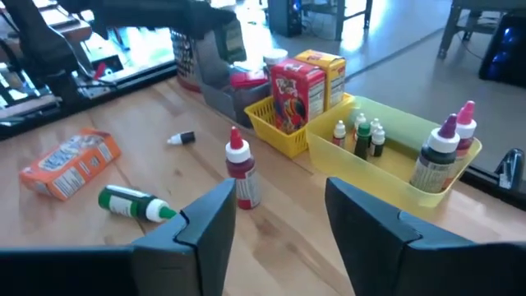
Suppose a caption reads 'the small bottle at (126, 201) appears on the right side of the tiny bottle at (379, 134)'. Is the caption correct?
No.
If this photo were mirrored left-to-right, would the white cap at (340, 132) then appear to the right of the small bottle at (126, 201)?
No.
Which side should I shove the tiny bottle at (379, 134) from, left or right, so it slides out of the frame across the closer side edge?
Left.
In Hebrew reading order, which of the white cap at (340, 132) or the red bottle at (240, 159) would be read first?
The white cap.
